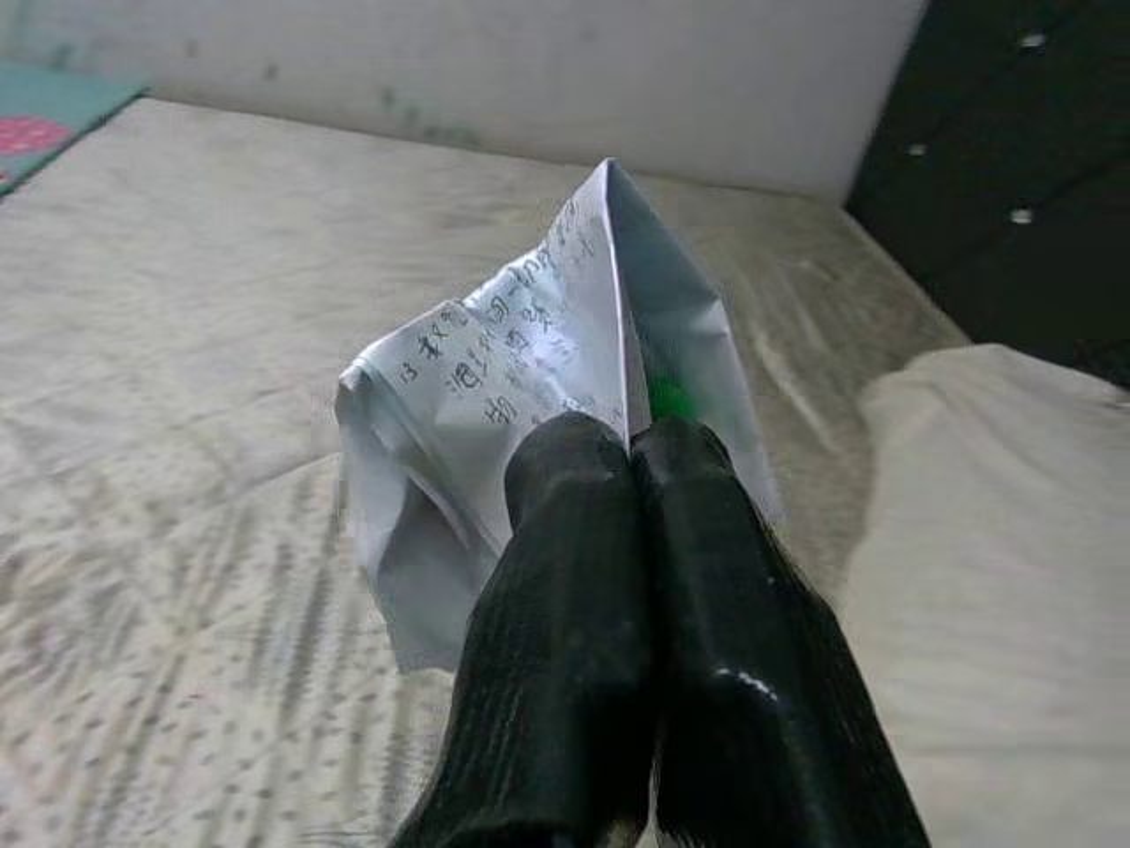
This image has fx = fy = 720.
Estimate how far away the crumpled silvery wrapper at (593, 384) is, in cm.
13.8
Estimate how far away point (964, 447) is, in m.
0.59
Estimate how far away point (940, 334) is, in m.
0.98
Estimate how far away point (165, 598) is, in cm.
46.0
